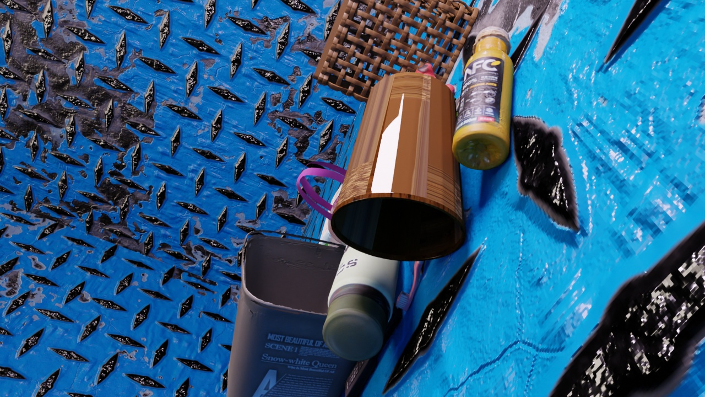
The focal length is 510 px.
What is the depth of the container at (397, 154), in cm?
53.8
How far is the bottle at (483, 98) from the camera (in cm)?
53.1
